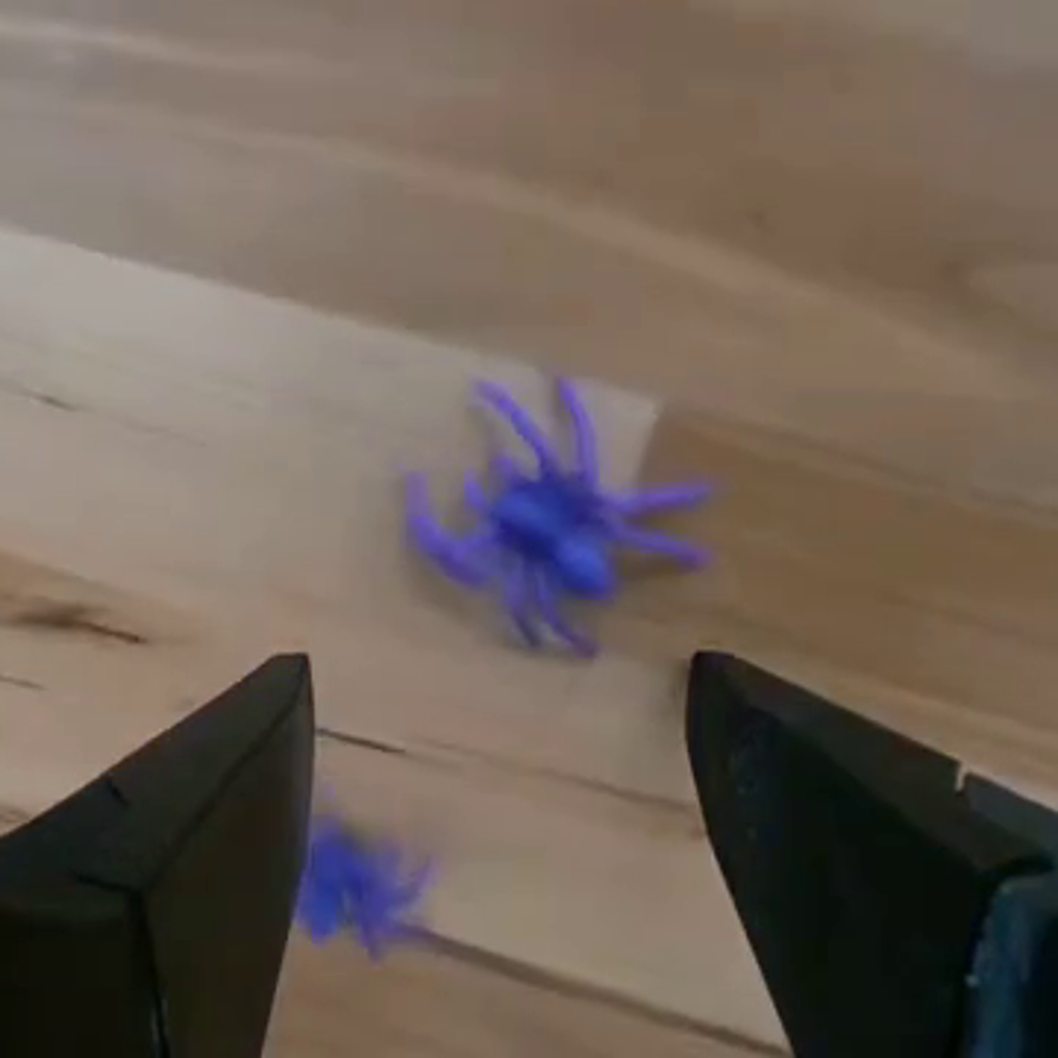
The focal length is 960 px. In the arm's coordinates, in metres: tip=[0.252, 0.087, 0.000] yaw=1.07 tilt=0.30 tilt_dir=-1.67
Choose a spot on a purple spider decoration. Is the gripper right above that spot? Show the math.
Purple spider decoration: pixel (533, 553)
Where the gripper would land: (530, 649)
Gap right in the image: about 0.000 m
Gap up in the image: about 0.013 m
Image right, in the arm's axes = (cos(yaw), sin(yaw)) = (cos(1.07), sin(1.07)) = (0.480, 0.877)
Image up, in the arm's axes = (-sin(yaw), cos(yaw)) = (-0.877, 0.480)
Move = gap right * image right + gap up * image up = 0.000 * (0.480, 0.877) + 0.013 * (-0.877, 0.480) = (-0.011, 0.006) m
Goal = tip + move = (0.252, 0.087) + (-0.011, 0.006) = (0.241, 0.093) m
Length of the move = sqrt((-0.011)^2 + 0.006^2) = 0.013 m
Lined up (within 0.02 m)? 0.013 < 0.02, so yes
